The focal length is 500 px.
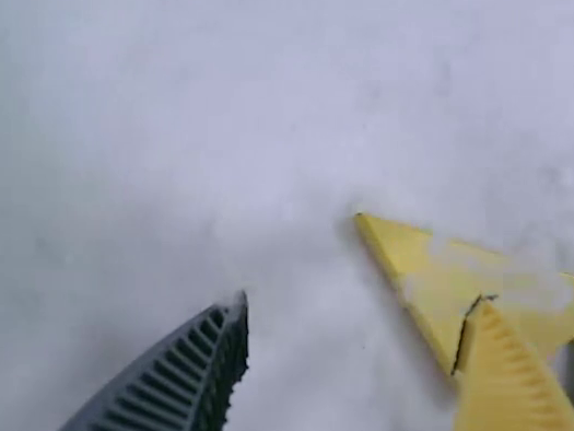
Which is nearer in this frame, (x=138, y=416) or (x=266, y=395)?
(x=138, y=416)

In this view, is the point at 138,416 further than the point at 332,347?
No

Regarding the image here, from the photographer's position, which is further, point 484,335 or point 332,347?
point 332,347

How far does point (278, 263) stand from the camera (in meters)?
0.147

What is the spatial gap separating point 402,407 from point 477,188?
0.071 metres

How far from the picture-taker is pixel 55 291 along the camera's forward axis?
0.449 feet

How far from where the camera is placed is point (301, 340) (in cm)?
14.6

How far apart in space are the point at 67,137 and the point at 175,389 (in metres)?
0.086

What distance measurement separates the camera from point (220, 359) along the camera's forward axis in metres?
0.104

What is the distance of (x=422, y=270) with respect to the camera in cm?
14.5

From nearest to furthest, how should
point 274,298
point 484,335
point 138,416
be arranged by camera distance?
point 138,416
point 484,335
point 274,298

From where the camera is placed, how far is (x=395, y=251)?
145 millimetres

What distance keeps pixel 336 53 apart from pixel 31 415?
137 millimetres

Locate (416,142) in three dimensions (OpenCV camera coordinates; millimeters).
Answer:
(40, -23, 158)

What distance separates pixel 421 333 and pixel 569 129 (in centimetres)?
8.3

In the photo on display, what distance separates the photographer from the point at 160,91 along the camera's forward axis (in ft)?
0.484

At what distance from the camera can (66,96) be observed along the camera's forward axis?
0.470 feet

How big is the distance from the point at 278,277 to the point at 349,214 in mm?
29

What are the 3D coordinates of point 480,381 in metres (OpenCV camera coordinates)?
(0.039, 0.034, 0.103)

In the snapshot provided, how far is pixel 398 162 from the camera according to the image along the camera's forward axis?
0.157m

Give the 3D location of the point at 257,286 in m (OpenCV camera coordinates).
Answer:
(-0.009, 0.021, 0.146)

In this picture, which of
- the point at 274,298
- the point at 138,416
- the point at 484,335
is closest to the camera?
the point at 138,416

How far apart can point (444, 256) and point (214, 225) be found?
67mm
